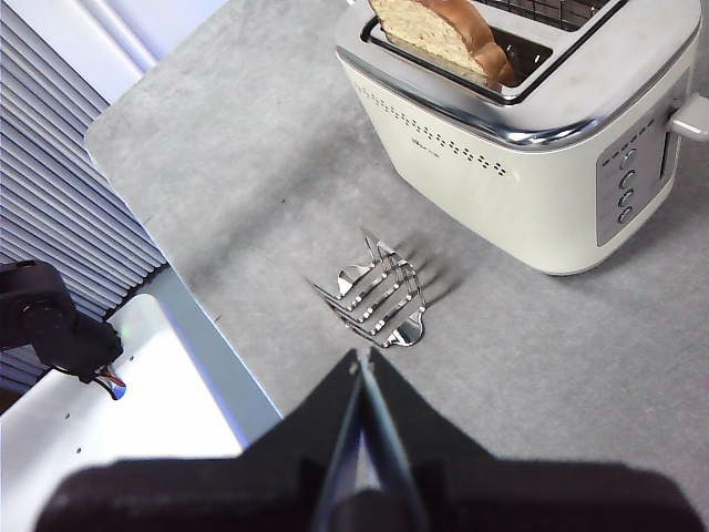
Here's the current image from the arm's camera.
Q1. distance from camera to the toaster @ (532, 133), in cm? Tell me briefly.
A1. The toaster @ (532, 133) lies at roughly 28.5 centimetres from the camera.

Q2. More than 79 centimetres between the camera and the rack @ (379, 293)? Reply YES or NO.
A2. NO

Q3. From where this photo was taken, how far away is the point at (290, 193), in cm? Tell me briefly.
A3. The point at (290, 193) lies at roughly 60.1 centimetres from the camera.

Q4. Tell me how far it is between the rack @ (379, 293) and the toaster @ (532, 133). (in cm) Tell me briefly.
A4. The rack @ (379, 293) and the toaster @ (532, 133) are 23.9 centimetres apart.

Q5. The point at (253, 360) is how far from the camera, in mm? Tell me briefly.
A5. The depth of the point at (253, 360) is 501 millimetres.

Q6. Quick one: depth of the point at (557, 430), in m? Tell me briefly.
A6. The range from the camera to the point at (557, 430) is 0.369 metres.

